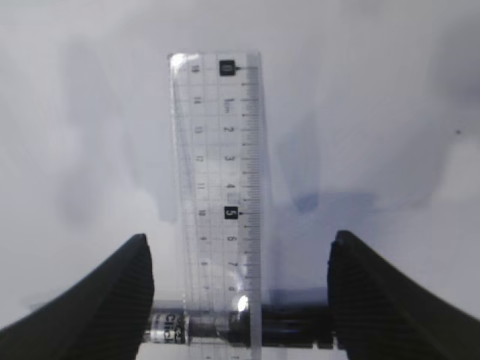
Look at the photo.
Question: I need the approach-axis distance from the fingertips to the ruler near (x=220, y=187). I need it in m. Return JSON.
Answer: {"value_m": 0.018}

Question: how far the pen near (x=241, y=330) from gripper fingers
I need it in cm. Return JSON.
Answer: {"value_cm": 4.7}

